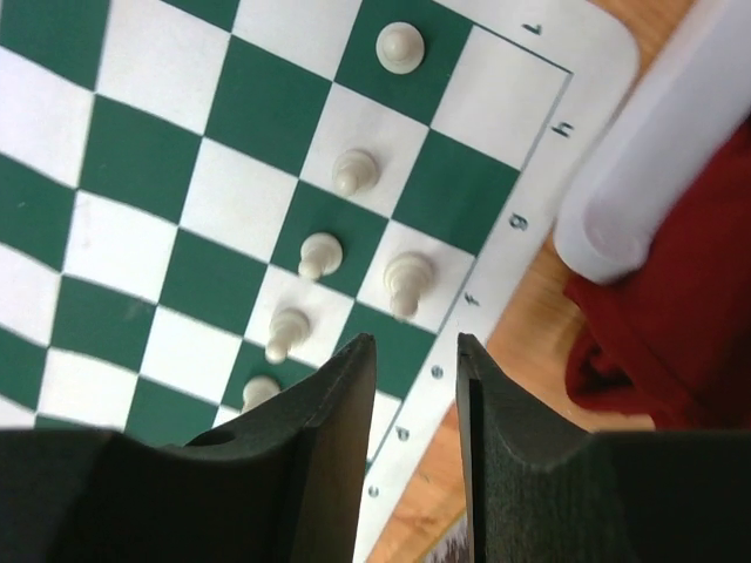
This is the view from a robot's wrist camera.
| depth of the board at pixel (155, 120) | 7.1 in |
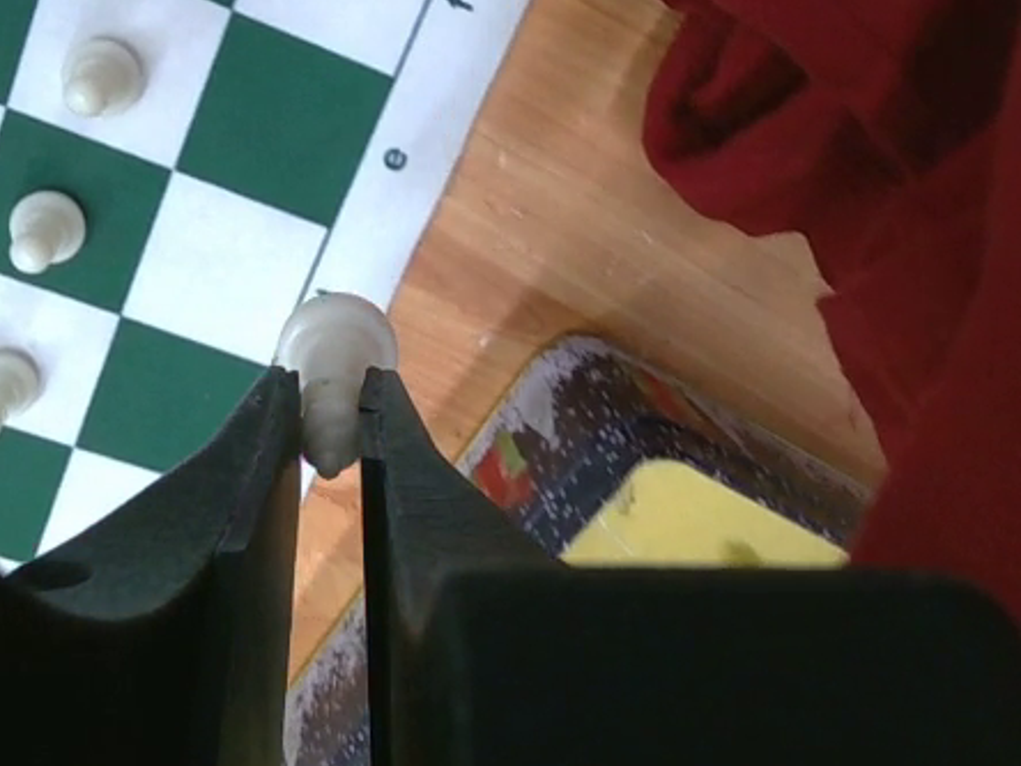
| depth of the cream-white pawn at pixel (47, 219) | 8.3 in |
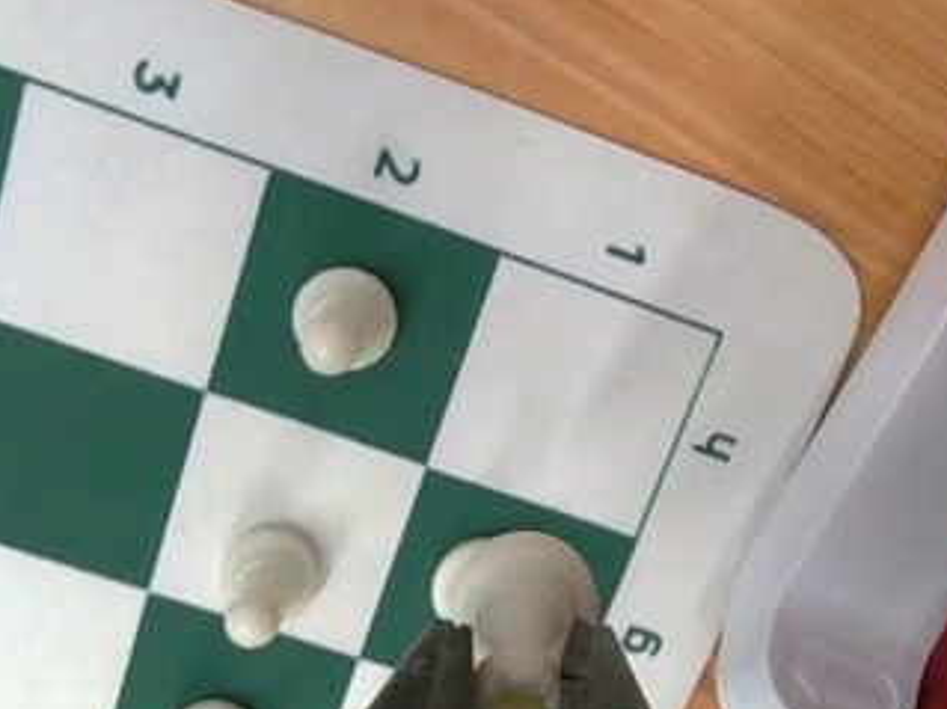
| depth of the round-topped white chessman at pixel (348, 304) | 7.7 in |
